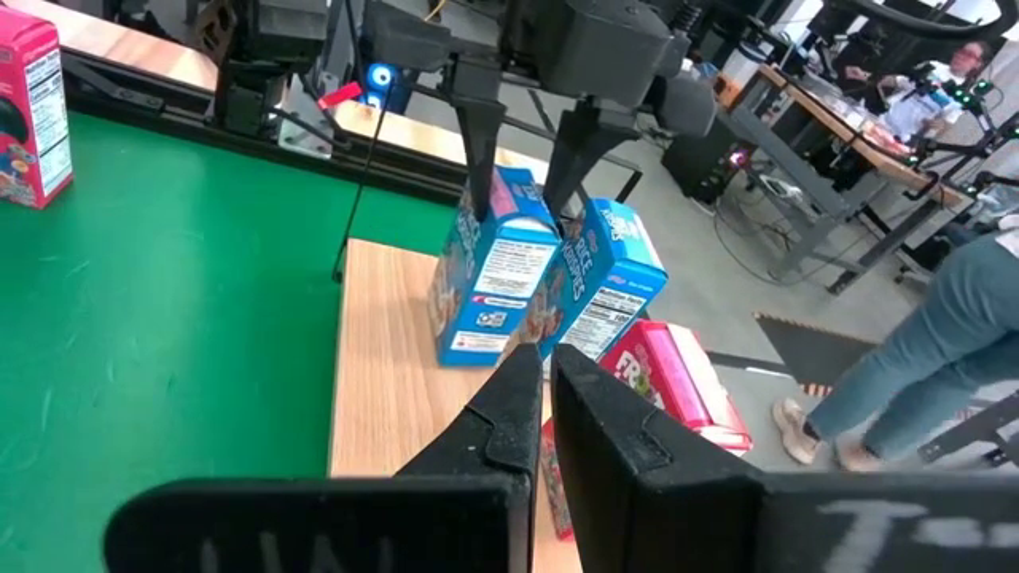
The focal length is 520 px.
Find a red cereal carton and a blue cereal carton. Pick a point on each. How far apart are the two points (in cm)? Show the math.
Red cereal carton: pixel (34, 109), depth ~ 32.1 cm
Blue cereal carton: pixel (500, 249), depth ~ 28.9 cm
Gap in the image plane ~ 30.6 cm
Depth gap = 32.1 - 28.9 = 3.2 cm
Distance = sqrt(gap in the image plane**2 + depth gap**2) = sqrt(30.6**2 + 3.2**2) = 30.8 cm
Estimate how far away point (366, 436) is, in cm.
29.8
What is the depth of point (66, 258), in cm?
34.3
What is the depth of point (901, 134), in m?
3.050
